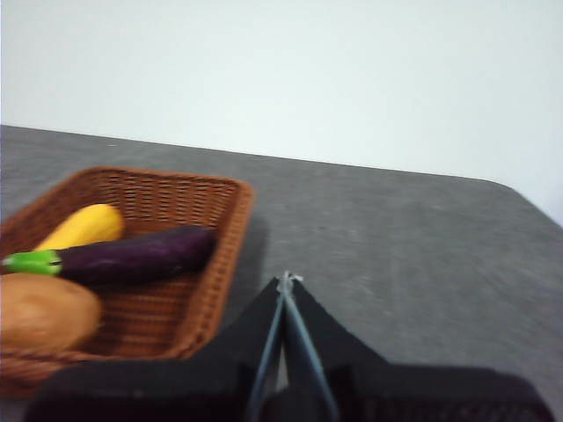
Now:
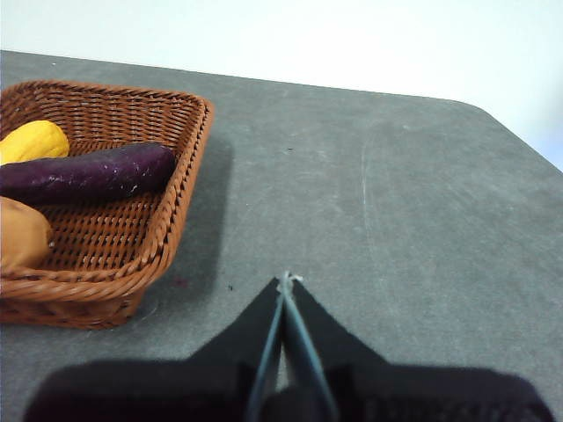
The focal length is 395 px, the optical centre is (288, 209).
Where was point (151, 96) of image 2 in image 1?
[198, 180]
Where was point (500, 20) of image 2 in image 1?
[527, 106]
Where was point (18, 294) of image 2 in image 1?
hidden
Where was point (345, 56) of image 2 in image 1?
[375, 139]
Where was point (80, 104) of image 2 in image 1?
[134, 187]
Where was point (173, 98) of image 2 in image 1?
[217, 183]
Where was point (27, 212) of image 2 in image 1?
[81, 294]
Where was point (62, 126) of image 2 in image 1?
[116, 206]
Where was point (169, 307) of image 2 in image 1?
hidden
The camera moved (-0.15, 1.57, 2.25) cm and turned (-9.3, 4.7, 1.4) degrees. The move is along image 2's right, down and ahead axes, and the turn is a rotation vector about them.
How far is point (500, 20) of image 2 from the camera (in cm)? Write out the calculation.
In image 1: (527, 106)
Lens distortion: small
Corrected for the turn = (527, 106) rotated by (9.3, -4.7, -1.4) degrees = (494, 35)
Shift in y = 35 − 20 = 15 px
Pixels from centre = 35 − 209 = -174 px
Depth = (focal length × move down − pixels from centre × move ahead) ÷ shift = (395 × 1.57 − (-174) × 2.25) ÷ 15 = (620.15 − (-391.5)) ÷ 15 = 1011.65 ÷ 15 = 67.4 cm
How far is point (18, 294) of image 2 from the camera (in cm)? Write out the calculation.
In image 1: hidden, so can't triangulate
Depth ≈ 19.5 cm
